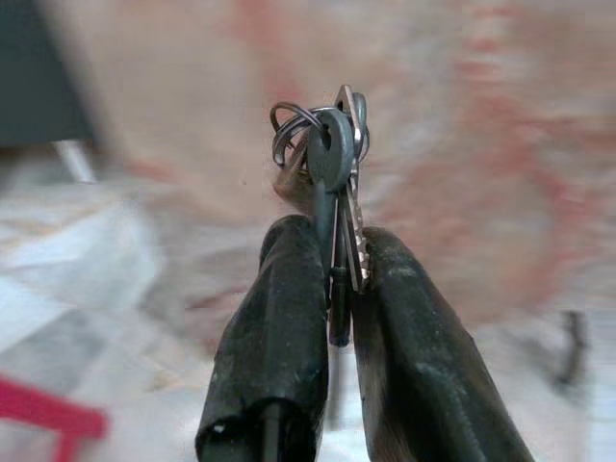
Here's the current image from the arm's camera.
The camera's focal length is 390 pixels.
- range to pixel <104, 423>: 77.1 centimetres
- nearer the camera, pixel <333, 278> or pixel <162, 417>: Pixel <333, 278>
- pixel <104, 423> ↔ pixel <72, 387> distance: 11.5 centimetres
